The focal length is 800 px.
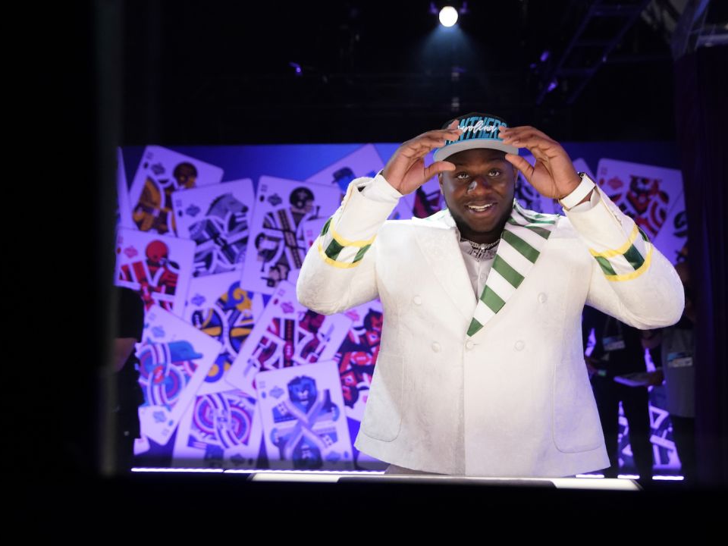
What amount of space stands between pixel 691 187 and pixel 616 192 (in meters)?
1.17

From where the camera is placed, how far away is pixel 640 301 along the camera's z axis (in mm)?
1877

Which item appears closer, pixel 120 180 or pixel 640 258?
pixel 640 258

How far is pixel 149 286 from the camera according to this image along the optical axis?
17.9 feet

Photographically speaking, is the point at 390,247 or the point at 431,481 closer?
the point at 431,481

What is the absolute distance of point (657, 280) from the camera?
1.84 metres

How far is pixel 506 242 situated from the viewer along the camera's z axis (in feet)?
6.70

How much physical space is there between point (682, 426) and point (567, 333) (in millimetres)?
3168

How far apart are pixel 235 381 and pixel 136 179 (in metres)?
1.52

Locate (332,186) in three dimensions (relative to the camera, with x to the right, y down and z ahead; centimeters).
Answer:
(-21, -58, 534)

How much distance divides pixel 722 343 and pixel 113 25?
12.1ft

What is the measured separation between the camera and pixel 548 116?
17.0 feet

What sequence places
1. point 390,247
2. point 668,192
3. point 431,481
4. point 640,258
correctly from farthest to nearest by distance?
point 668,192
point 390,247
point 640,258
point 431,481

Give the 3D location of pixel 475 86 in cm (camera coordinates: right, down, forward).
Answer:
(72, -121, 516)

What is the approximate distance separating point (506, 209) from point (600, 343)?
9.59 feet

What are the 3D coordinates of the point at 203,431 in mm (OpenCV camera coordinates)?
(-1066, 1052, 5386)

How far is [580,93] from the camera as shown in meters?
5.17

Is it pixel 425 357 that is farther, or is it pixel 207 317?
pixel 207 317

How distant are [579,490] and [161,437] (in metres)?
4.80

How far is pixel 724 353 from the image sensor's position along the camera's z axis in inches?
151

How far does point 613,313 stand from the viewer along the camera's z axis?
202 centimetres

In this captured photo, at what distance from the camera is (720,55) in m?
3.79

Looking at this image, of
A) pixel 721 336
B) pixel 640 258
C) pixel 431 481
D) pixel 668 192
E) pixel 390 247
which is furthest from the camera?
pixel 668 192
